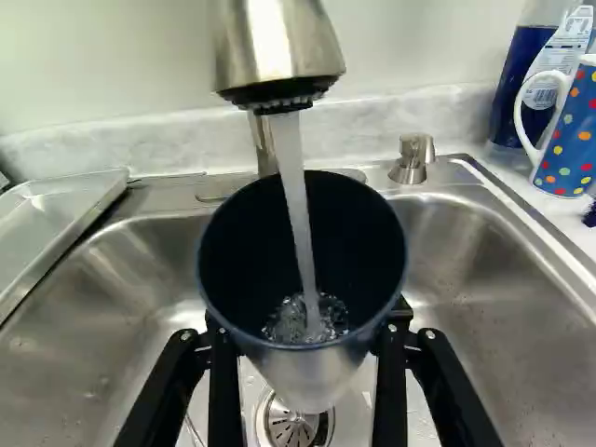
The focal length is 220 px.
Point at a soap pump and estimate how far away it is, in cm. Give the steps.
Position in the image: (412, 160)
Edge pixels: (406, 183), (422, 133)
Size in the image = √((422 - 406)² + (183 - 133)²) = 52 px
Real size ≈ 6.5 cm
Distance from the camera = focal length × real size / size in the image = 220 × 6.5 / 52 = 27.5 cm
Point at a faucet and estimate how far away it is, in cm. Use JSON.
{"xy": [279, 46], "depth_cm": 6.8}
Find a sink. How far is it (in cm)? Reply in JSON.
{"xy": [102, 298], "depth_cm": 27.5}
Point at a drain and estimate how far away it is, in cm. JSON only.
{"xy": [284, 430], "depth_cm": 29.2}
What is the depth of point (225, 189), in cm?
33.2
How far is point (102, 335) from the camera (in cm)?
27.5
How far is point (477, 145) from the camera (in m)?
0.356
